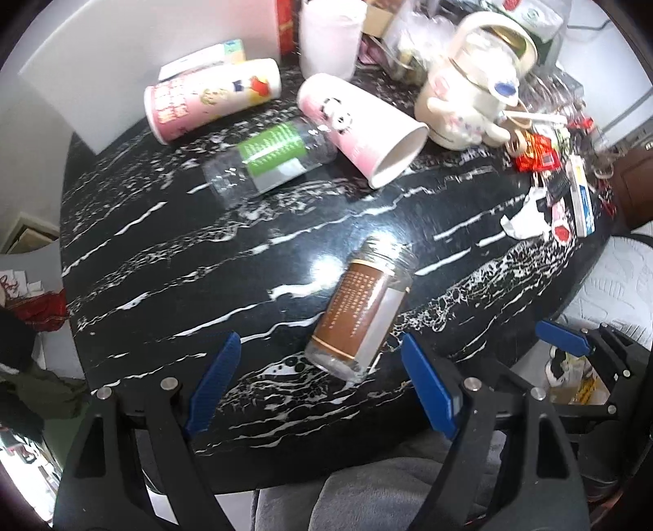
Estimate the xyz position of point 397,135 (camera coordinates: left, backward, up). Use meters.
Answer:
(-0.066, -0.194, 0.110)

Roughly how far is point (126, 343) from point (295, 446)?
238mm

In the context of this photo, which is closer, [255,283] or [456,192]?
[255,283]

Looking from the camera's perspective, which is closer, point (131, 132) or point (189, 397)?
point (189, 397)

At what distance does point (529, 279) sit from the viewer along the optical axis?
266 millimetres

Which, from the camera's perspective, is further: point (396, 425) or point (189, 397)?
point (396, 425)

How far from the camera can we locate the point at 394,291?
199 millimetres

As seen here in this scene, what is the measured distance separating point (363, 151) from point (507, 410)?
22.5 cm

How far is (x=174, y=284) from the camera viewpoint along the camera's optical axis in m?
0.247

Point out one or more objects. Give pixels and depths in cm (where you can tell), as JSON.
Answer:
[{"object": "brown jar", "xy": [361, 310], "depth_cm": 19.3}, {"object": "mug", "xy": [470, 101], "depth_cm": 18.8}, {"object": "paper roll", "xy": [330, 36]}, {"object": "table", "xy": [134, 262], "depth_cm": 24.8}, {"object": "printed tube", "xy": [212, 105], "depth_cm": 23.5}, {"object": "green bottle", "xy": [269, 159], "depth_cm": 21.7}]

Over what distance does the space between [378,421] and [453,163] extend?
1.094 ft

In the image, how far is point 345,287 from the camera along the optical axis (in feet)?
0.681

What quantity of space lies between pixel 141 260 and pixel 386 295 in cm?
27.9

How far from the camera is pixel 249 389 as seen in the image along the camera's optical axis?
0.233 meters

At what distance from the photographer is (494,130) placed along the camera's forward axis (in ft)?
0.650

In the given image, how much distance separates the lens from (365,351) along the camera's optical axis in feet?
0.619

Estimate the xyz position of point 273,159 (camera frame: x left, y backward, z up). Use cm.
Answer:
(4.6, -21.8, 9.5)

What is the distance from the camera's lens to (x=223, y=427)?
223 millimetres
